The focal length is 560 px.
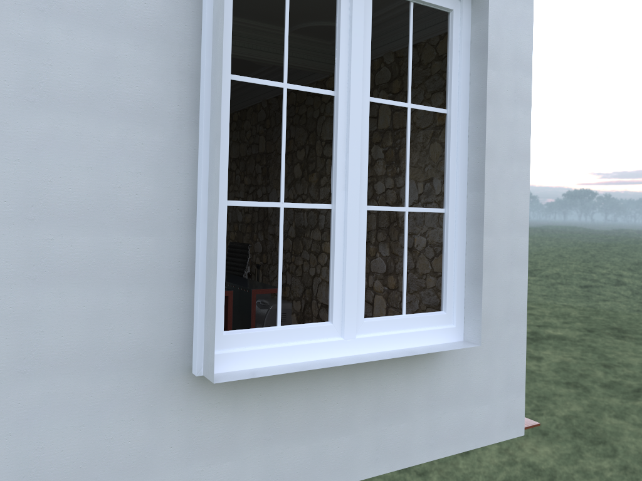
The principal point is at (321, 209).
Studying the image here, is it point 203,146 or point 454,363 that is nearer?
point 203,146

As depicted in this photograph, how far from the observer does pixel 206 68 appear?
2.31 metres

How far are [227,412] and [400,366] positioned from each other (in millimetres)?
1001

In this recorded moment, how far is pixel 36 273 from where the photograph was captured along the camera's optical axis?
2105 millimetres

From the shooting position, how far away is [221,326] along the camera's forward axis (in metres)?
2.36

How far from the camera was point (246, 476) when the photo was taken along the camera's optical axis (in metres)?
2.56

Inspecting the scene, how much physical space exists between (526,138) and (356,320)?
68.1 inches

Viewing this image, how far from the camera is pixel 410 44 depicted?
9.59 ft

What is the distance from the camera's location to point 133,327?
2.29 meters

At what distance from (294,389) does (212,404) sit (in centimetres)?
42

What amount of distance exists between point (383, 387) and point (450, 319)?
0.52 metres

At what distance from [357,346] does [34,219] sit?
1535mm

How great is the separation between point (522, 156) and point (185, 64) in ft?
7.22

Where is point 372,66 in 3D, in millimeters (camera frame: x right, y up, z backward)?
(468, 1292, -5018)

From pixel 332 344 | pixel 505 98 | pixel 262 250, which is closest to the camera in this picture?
pixel 332 344

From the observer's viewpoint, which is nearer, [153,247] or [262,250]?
[153,247]

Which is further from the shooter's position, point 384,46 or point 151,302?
point 384,46

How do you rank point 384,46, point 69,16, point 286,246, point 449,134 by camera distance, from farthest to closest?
point 286,246 → point 384,46 → point 449,134 → point 69,16

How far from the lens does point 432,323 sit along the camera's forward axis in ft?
9.79

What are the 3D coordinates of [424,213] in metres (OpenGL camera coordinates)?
(0.82, -0.03, -4.38)

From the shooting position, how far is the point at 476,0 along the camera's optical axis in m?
3.07

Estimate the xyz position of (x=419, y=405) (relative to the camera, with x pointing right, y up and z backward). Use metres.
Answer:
(0.55, -1.09, -3.10)

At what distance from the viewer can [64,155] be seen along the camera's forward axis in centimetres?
215
